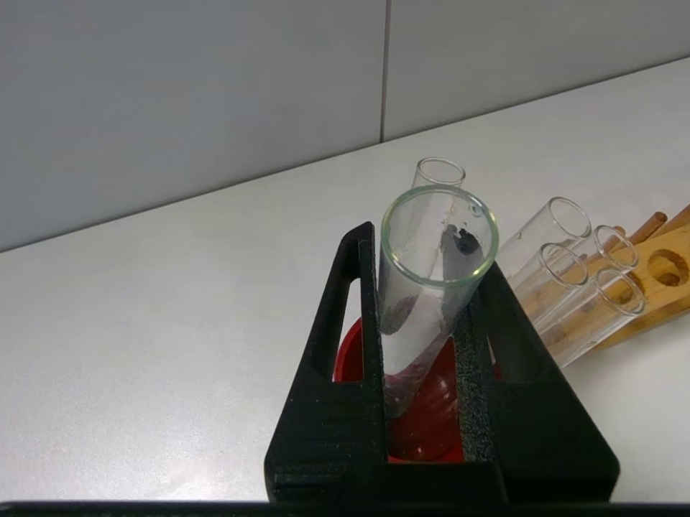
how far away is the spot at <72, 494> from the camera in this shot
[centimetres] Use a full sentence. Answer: From the viewpoint of this photo, the spot at <72, 494> is 27.6 centimetres away.
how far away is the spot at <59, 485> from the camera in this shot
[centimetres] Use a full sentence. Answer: From the viewpoint of this photo, the spot at <59, 485> is 27.8 centimetres away.
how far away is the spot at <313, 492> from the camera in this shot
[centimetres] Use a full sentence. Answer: From the viewpoint of this photo, the spot at <313, 492> is 7.0 centimetres away.
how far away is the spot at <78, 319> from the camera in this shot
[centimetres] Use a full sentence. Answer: From the viewpoint of this photo, the spot at <78, 319> is 32.7 centimetres away.
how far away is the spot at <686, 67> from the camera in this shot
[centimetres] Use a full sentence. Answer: From the viewpoint of this photo, the spot at <686, 67> is 42.7 centimetres away.
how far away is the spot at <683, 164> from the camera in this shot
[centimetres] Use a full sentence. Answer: From the viewpoint of this photo, the spot at <683, 164> is 37.3 centimetres away.
